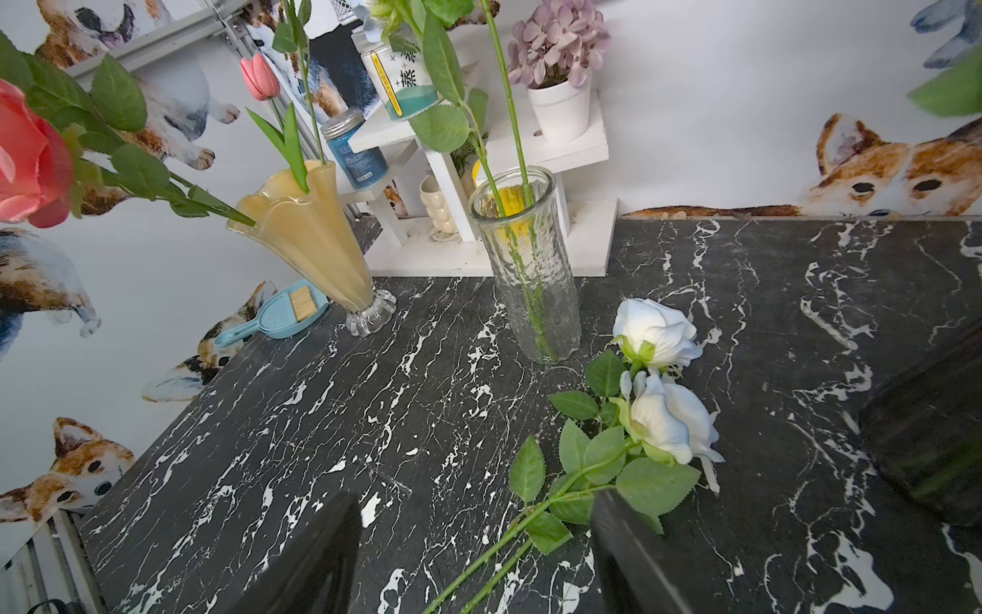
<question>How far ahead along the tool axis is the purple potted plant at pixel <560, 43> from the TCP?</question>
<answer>326 millimetres</answer>
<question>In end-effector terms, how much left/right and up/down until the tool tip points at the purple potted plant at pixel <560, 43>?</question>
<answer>right 75 millimetres, up 153 millimetres</answer>
